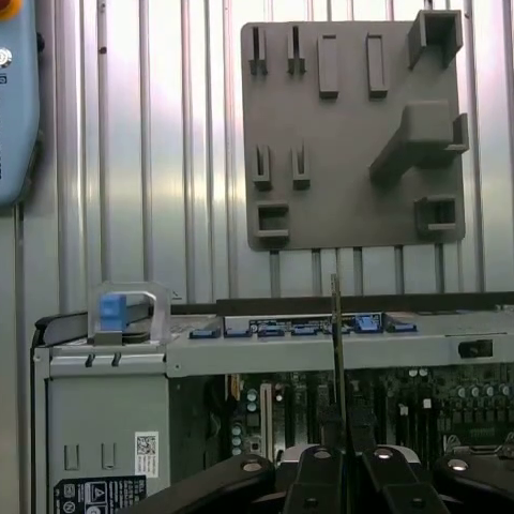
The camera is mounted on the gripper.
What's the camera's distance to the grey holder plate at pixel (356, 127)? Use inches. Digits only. 15.8
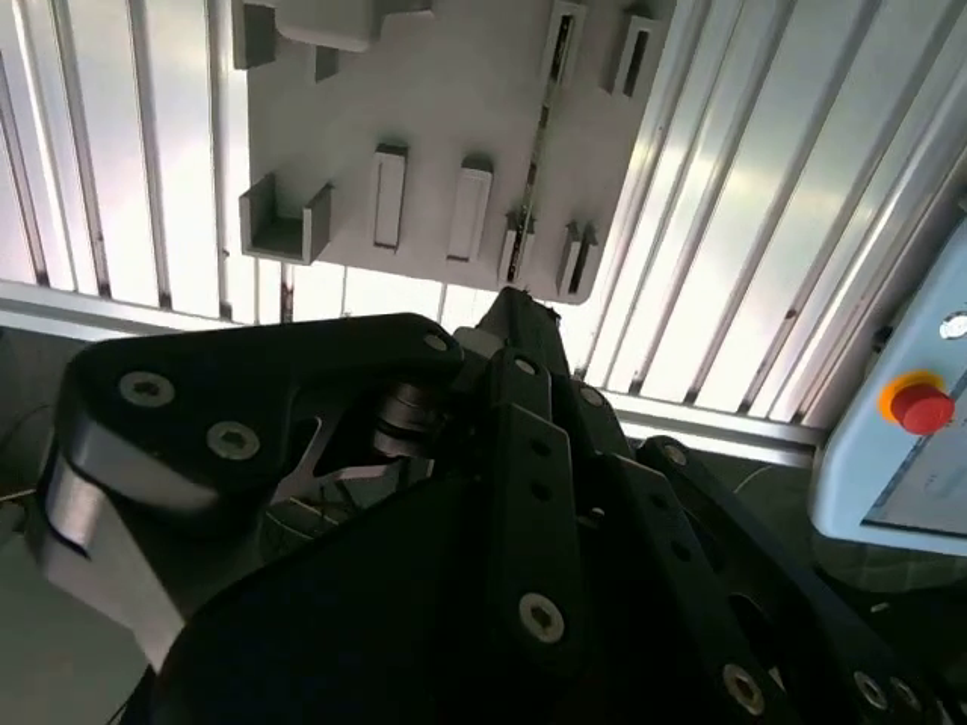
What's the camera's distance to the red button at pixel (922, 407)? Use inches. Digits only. 13.4
